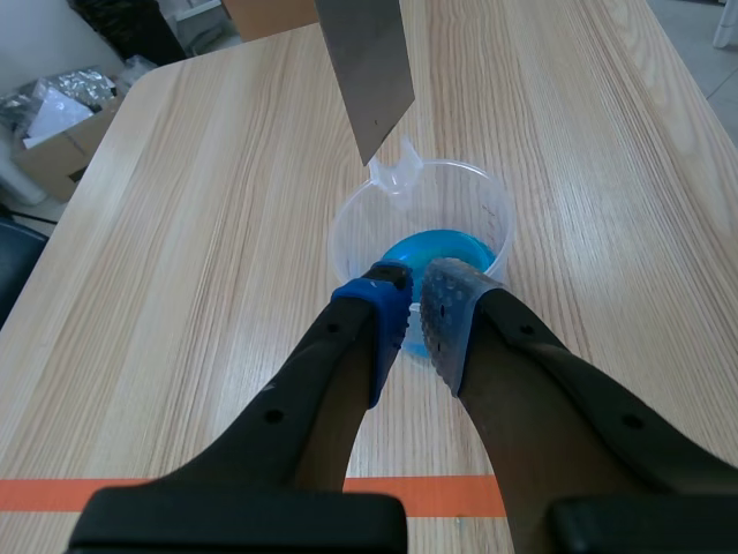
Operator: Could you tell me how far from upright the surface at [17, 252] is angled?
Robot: 30 degrees.
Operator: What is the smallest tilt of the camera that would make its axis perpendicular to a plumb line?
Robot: 52 degrees.
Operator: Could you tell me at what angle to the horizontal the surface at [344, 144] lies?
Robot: 0 degrees.
